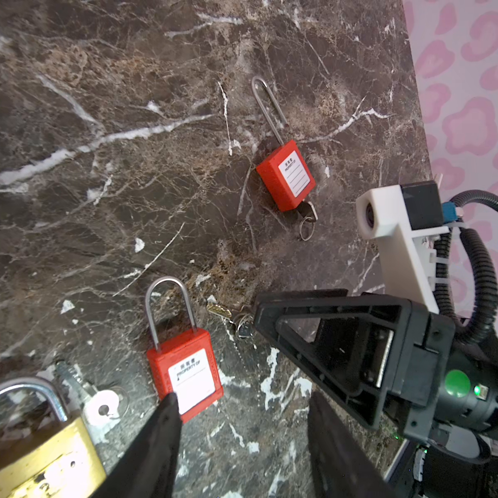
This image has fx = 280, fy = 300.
Where is the key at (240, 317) located with respect to the camera? Answer as x, y, z in cm, with axes x right, y up, z backward. Answer: (-0.1, -5.3, -23.0)
